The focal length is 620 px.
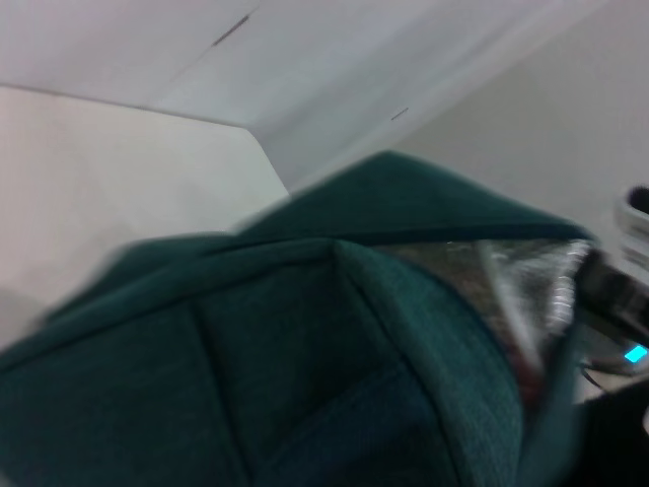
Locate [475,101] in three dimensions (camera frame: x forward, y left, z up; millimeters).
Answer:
(1300, -328, 302)

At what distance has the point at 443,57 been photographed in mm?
1000

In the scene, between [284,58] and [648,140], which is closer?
[284,58]

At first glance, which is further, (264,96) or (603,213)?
(603,213)

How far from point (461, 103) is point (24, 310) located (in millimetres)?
1108

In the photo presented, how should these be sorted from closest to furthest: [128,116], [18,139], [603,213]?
[18,139], [128,116], [603,213]

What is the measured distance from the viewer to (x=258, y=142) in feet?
2.79

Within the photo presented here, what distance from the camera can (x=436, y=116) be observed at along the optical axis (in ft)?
4.29

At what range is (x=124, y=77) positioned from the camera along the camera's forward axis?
0.54 metres

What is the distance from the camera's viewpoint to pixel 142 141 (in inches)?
22.98

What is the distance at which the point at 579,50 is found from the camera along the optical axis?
1238 millimetres

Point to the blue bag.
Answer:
[304,355]

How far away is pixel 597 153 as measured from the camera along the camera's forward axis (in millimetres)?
1284

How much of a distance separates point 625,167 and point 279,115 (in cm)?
80.5

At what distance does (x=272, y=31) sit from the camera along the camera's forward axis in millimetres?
610

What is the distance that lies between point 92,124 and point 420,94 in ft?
2.37

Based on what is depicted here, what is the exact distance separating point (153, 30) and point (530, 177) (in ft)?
3.31

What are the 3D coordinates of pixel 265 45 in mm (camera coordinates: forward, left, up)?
(628, 53, 203)
